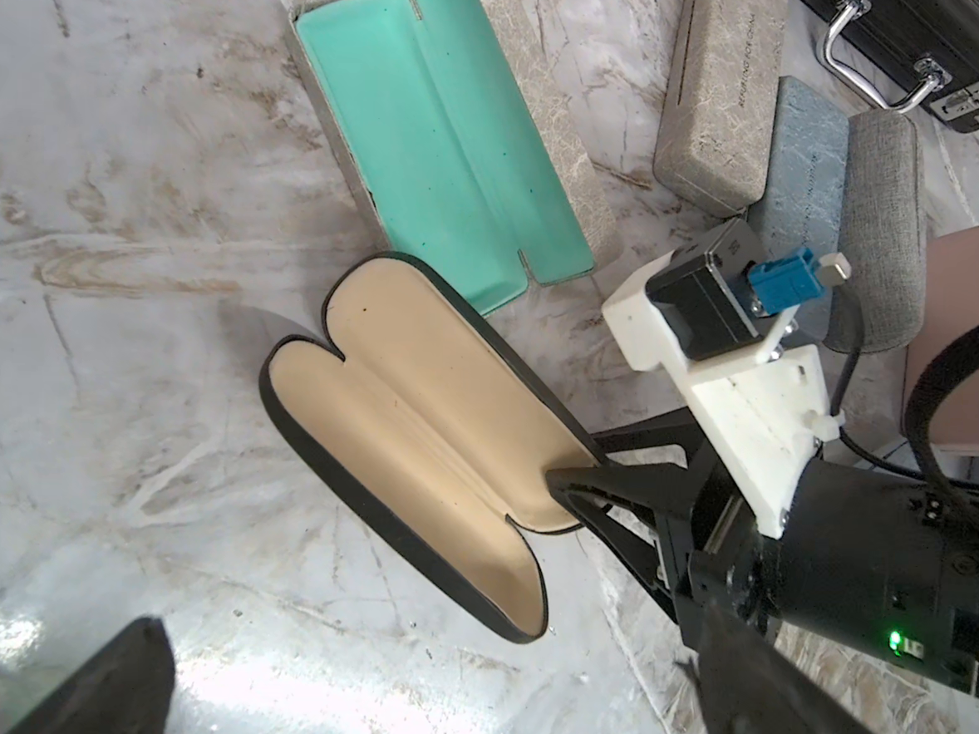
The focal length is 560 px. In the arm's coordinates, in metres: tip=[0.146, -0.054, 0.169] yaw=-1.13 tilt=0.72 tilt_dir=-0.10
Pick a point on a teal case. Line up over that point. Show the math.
Teal case: pixel (445, 150)
Going straight down, the gripper lands at: (280, 497)
Error right in the image: about 0.079 m
Error up in the image: about 0.160 m
Image right, in the arm's axes = (cos(yaw), sin(yaw)) = (cos(-1.13), sin(-1.13)) = (0.427, -0.904)
Image up, in the arm's axes = (-sin(yaw), cos(yaw)) = (0.904, 0.427)
Move = error right * image right + error up * image up = 0.079 * (0.427, -0.904) + 0.160 * (0.904, 0.427) = (0.178, -0.003) m
New position = tip + move = (0.146, -0.054) + (0.178, -0.003) = (0.324, -0.057) m
Distance to move = sqrt(0.178^2 + (-0.003)^2) = 0.178 m
Lined up already (within 0.02 m)? 0.178 >= 0.02, so no
